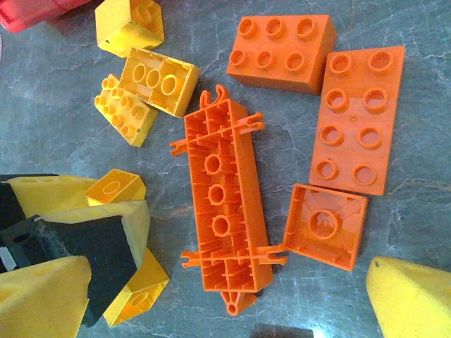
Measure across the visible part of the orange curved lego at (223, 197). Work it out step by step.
True size ≈ 11.9 cm
Opposite edges: (206, 91), (242, 310)
Apparent size = sqrt((242 - 206)^2 + (310 - 91)^2) = 222 px
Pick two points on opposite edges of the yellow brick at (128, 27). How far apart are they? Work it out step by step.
True size ≈ 4.8 cm
Opposite edges: (97, 30), (162, 25)
Apparent size = sqrt((162 - 97)^2 + (30 - 25)^2) = 65 px
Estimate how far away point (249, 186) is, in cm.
14.0
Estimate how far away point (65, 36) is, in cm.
29.4
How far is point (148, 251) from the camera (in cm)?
19.6
